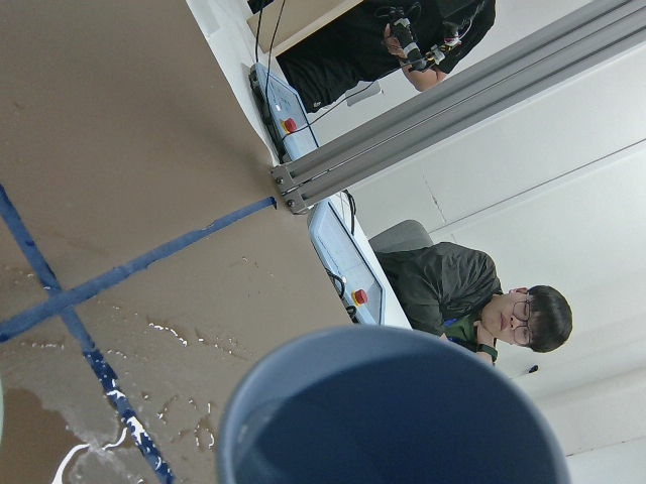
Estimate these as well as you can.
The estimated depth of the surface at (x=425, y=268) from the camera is 139.3 centimetres.
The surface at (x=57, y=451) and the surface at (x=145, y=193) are 20.3 centimetres apart.
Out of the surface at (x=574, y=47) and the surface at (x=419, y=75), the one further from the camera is the surface at (x=419, y=75).
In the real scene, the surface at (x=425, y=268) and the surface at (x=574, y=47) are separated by 94.1 centimetres, point to point.
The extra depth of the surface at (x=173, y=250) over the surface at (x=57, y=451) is 14.5 centimetres.
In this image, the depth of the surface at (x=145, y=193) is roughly 37.3 centimetres.
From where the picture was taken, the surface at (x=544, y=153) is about 227.6 centimetres away.
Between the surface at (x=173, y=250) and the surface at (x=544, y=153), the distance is 228.7 centimetres.
